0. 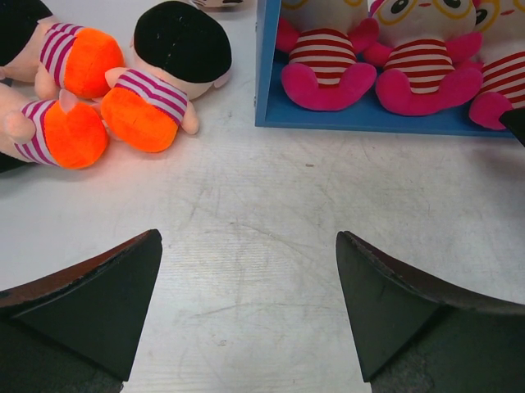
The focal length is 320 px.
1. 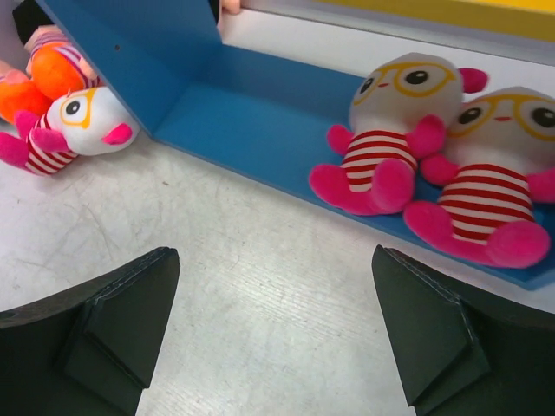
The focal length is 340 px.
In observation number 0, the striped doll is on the right.
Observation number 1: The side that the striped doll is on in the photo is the left.
